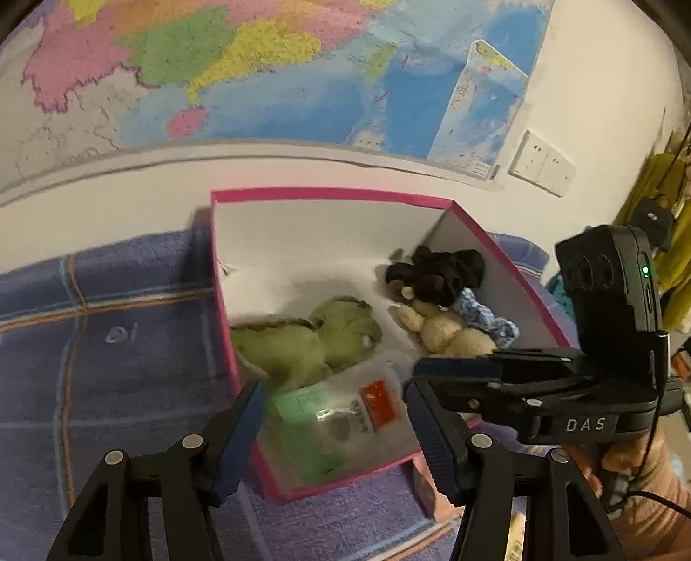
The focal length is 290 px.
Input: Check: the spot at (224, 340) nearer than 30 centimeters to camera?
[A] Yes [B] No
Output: [A] Yes
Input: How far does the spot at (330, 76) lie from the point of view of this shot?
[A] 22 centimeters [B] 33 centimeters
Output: [A] 22 centimeters
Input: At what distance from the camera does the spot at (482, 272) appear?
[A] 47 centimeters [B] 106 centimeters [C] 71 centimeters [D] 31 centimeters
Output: [D] 31 centimeters
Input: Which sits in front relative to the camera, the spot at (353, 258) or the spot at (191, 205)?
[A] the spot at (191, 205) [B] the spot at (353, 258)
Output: [A] the spot at (191, 205)
